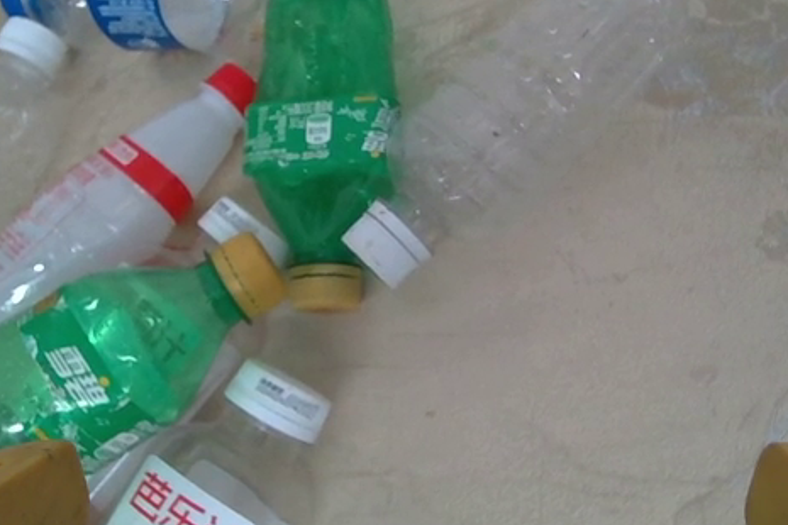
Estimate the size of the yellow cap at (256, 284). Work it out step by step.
Actual size ≈ 2.8 cm
Edge pixels: (227, 242), (272, 308)
Apparent size = sqrt((272 - 227)^2 + (308 - 242)^2) = 80 px
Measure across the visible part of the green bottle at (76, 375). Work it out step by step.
Actual size ≈ 5.6 cm
Edge pixels: (35, 307), (122, 451)
Apparent size = sqrt((122 - 35)^2 + (451 - 307)^2) = 168 px
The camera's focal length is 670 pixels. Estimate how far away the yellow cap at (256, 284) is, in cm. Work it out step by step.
Depth = focal length * actual size / apparent size = 670 * 2.8 / 80 = 23.4 cm
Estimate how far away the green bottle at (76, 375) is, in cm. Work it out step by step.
Depth = focal length * actual size / apparent size = 670 * 5.6 / 168 = 22.3 cm
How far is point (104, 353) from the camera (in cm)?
21.6
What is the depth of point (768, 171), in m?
0.28
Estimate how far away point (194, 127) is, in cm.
30.9
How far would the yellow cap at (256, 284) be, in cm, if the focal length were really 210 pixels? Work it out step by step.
Depth = focal length * actual size / apparent size = 210 * 2.8 / 80 = 7.3 cm
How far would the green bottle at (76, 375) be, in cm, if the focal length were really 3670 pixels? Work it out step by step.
Depth = focal length * actual size / apparent size = 3670 * 5.6 / 168 = 122.3 cm
